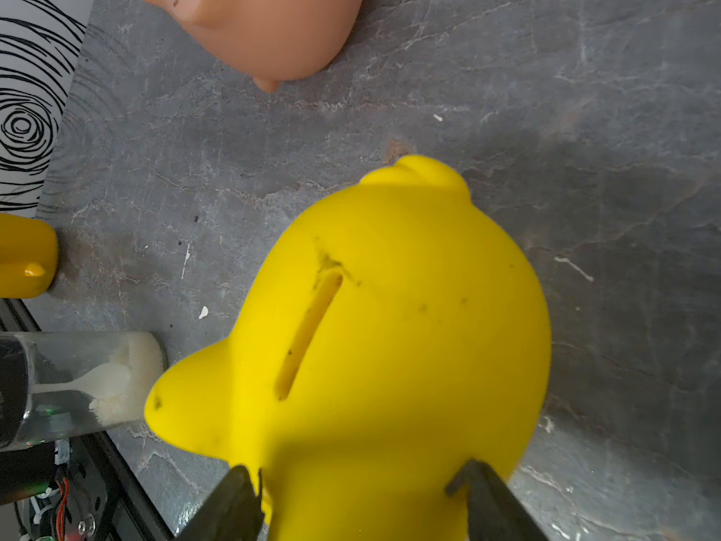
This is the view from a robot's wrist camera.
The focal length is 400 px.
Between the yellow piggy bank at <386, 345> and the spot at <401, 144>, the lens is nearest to the yellow piggy bank at <386, 345>.
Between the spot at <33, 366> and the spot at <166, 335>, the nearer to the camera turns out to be the spot at <33, 366>.
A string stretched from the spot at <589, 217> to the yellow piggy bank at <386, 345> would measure 11 centimeters.
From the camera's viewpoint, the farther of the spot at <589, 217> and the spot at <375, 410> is the spot at <589, 217>.
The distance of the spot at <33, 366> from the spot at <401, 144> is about 24 centimeters.
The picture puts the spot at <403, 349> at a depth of 9 centimeters.
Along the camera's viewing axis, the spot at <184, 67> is 33 centimeters out.
